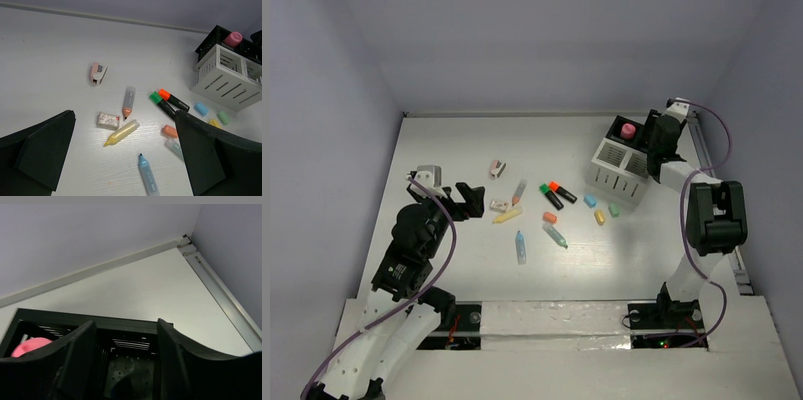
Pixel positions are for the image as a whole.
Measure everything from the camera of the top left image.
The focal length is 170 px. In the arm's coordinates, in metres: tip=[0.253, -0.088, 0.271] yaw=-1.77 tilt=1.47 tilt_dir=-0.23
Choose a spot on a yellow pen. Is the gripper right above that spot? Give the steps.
Yellow pen: pixel (121, 133)
Where the gripper would land: (94, 166)
Offset right in the image ≈ 0.055 m
Offset up in the image ≈ 0.076 m
Image right, in the arm's axes = (cos(yaw), sin(yaw)) = (cos(-1.77), sin(-1.77)) = (-0.198, -0.980)
Image up, in the arm's axes = (-sin(yaw), cos(yaw)) = (0.980, -0.198)
Move = offset right · image right + offset up · image up = 0.055 · (-0.198, -0.980) + 0.076 · (0.980, -0.198) = (0.064, -0.069) m
Target = tip + move = (0.253, -0.088) + (0.064, -0.069) = (0.317, -0.157) m
Length of the move = √(0.064² + (-0.069)²) = 0.094 m
Lined up (within 0.02 m)? 0.094 ≥ 0.02, so no
